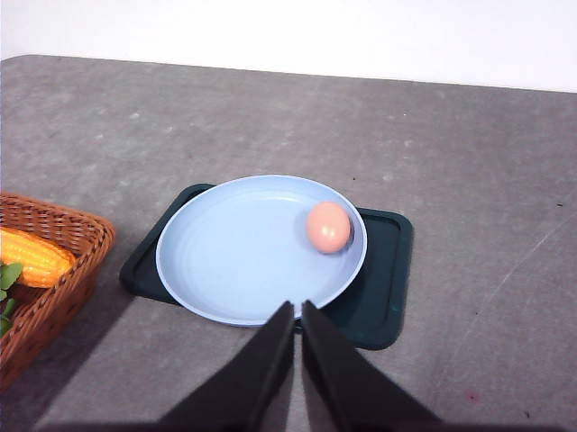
| the egg at (329, 228) span across (mm) | 42 |
| depth to the blue plate at (235, 271) (mm) | 392 |
| point-to-point distance the egg at (329, 228)–the blue plate at (235, 271) (mm) | 99 |
